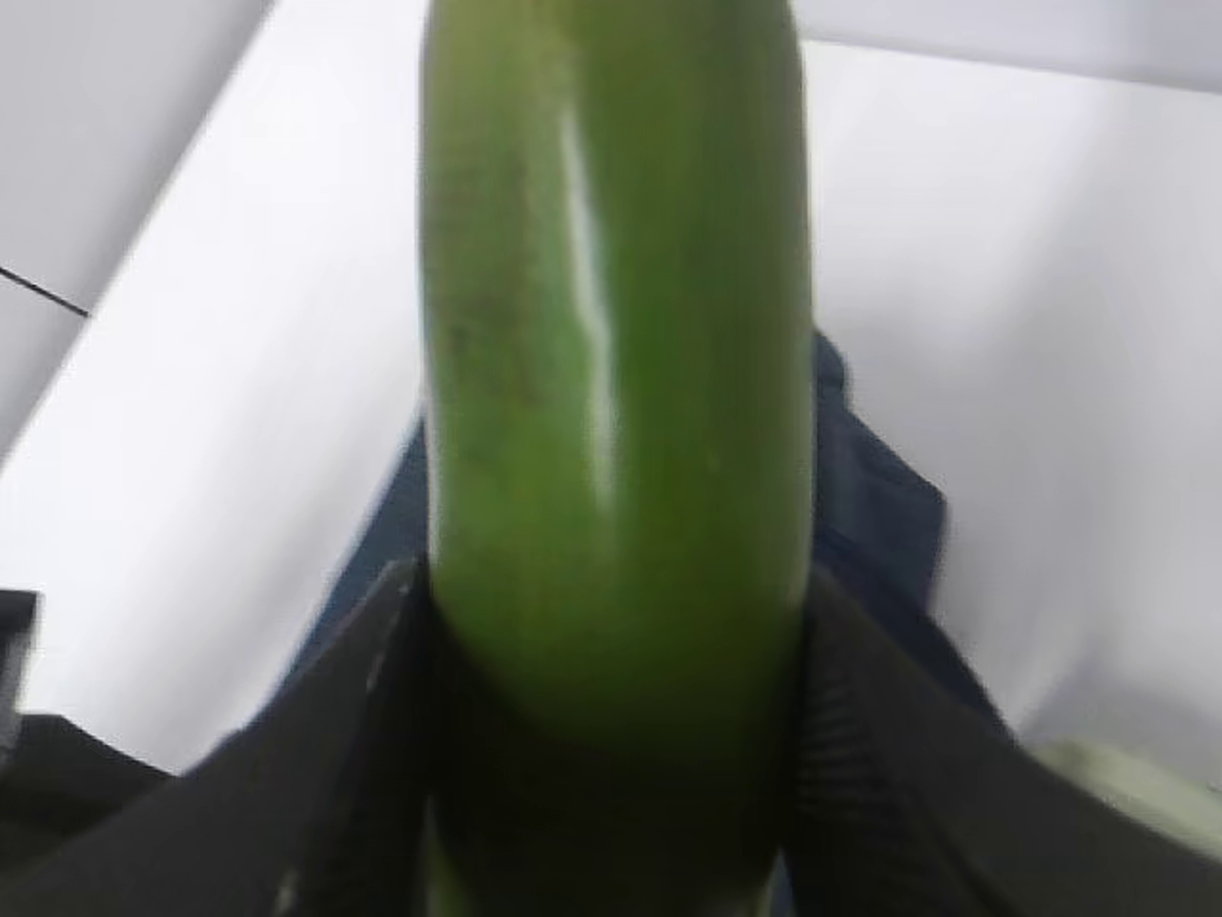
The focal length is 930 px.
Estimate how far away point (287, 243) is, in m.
0.57
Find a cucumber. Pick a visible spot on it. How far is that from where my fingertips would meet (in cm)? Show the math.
Where the fingertips would meet: pixel (606, 620), depth ~ 12.1 cm
Cucumber: pixel (617, 237), depth ~ 8.2 cm
Ahead = object depth - fingertip depth = 8.2 - 12.1 = -3.9 cm
Right of the fingertips ~ 0.1 cm
Down from the fingertips ~ -4.2 cm
Distance = sqrt(ahead**2 + right**2 + down**2) = sqrt((-3.9)**2 + 0.1**2 + (-4.2)**2) = 5.7 cm
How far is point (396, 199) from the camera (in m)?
0.54
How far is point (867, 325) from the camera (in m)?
0.39
